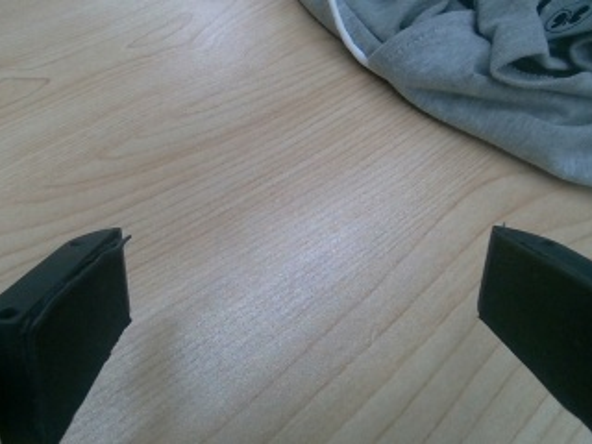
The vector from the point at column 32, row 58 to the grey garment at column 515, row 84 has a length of 198 mm.
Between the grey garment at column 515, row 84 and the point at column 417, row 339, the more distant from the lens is the grey garment at column 515, row 84.
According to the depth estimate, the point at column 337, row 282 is 136 mm from the camera.
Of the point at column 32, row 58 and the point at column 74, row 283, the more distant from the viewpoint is the point at column 32, row 58.
